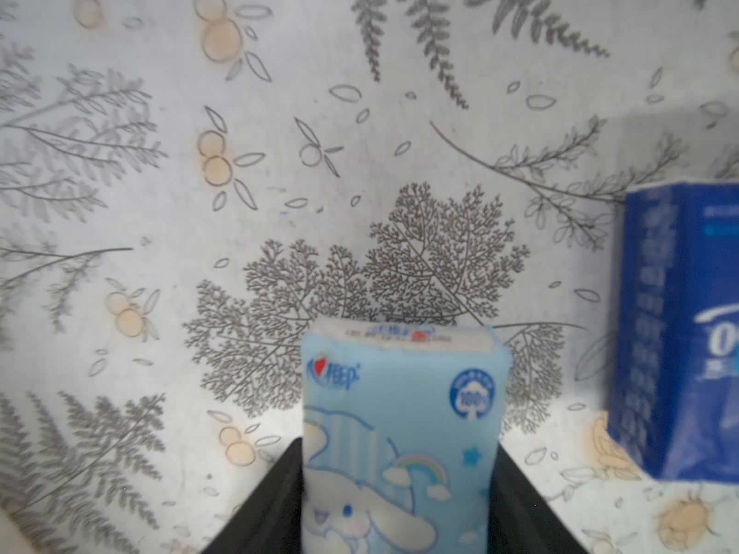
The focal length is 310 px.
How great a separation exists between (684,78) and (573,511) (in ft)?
0.46

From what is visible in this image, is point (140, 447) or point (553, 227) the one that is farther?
point (140, 447)

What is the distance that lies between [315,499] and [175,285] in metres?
0.08

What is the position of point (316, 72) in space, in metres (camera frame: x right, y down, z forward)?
(-0.016, -0.059, 0.098)

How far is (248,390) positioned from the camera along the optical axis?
0.12m

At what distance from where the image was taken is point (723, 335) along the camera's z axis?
0.07 metres

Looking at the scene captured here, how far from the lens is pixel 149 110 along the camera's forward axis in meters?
0.11

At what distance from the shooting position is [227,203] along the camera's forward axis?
0.11 metres

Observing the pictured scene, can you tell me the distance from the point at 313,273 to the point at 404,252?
0.03 metres

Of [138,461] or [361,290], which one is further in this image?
[138,461]

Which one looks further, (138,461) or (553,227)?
(138,461)

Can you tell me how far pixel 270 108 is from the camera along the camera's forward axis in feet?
0.33

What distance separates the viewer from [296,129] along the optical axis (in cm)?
10.1

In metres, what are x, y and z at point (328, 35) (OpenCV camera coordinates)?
(-0.012, -0.069, 0.096)

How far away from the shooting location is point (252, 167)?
105 mm

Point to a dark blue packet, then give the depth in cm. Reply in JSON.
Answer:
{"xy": [733, 336], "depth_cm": 6.7}

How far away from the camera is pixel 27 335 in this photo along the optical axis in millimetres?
124
